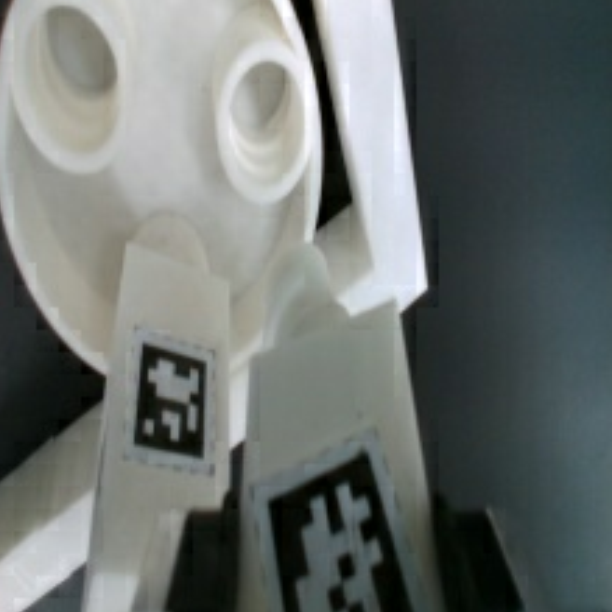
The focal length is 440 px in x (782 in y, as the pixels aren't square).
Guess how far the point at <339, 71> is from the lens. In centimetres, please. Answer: ~14.4 cm
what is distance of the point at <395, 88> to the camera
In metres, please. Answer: ~0.150 m
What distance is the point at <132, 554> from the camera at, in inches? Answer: ~4.4 in
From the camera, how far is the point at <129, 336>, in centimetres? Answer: ~13.1 cm
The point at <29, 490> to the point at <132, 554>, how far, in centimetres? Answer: ~11.8 cm
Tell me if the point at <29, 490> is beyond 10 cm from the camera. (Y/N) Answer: Y
